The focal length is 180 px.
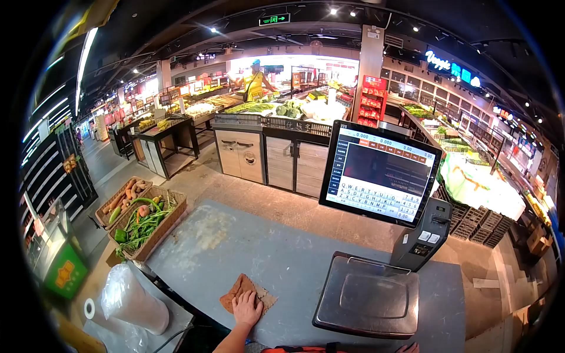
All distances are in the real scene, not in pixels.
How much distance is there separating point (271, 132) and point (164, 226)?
1.408 meters

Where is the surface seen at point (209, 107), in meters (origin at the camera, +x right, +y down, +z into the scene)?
(-1.527, -1.478, 2.776)

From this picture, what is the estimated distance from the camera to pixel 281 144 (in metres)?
1.858

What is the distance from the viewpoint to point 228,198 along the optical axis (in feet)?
6.625

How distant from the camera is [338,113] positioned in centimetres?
185.0

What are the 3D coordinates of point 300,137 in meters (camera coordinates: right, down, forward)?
(0.060, -0.513, 1.722)

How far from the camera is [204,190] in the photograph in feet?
7.016

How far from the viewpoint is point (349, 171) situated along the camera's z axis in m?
1.052

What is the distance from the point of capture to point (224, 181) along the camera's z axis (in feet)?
7.563

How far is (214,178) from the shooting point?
2.346m

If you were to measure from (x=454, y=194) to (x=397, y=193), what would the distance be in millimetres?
1421

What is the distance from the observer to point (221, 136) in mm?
2039

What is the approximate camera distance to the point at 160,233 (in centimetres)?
66.9

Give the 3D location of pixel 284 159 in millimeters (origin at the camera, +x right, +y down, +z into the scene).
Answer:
(-112, -324, 1950)

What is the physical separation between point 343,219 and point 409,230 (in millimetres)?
1310

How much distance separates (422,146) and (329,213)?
1551 mm

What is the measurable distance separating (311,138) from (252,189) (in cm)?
96.0
